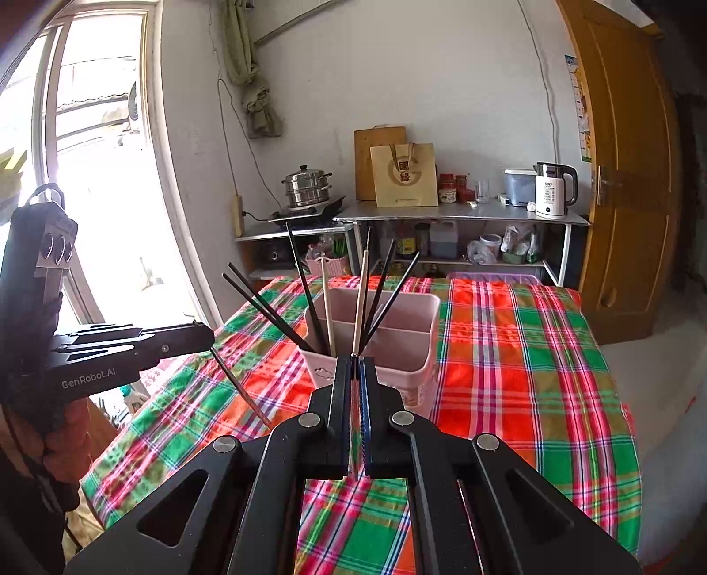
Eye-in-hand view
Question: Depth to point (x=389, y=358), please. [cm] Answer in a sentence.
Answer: The range from the camera to point (x=389, y=358) is 30.4 cm.

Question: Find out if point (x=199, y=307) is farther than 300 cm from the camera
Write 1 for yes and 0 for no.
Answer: 0

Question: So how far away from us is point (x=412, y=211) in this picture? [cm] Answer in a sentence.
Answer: The estimated depth of point (x=412, y=211) from the camera is 121.0 cm.

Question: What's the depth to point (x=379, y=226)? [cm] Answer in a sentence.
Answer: The distance between the lens and point (x=379, y=226) is 149.1 cm.

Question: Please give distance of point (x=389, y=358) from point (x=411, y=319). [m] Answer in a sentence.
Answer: The distance separating point (x=389, y=358) and point (x=411, y=319) is roughly 0.055 m.

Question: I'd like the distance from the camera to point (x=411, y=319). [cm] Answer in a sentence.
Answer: Seen from the camera, point (x=411, y=319) lies at a depth of 32.2 cm.

